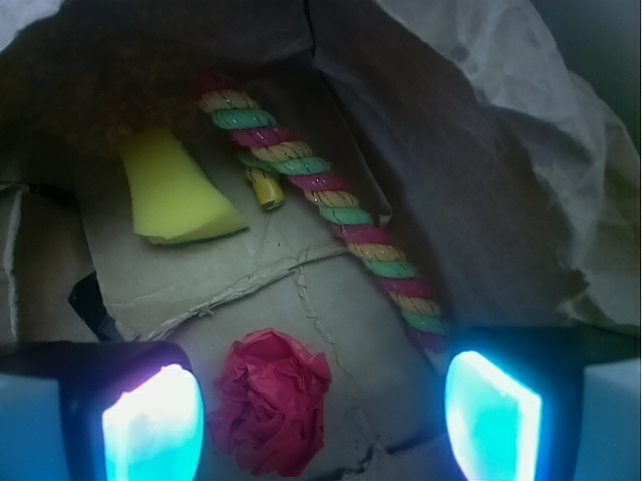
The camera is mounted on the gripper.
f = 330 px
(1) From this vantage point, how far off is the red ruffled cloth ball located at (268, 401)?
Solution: 5.3 in
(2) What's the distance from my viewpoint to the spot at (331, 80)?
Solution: 7.3 in
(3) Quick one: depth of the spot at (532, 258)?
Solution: 5.1 in
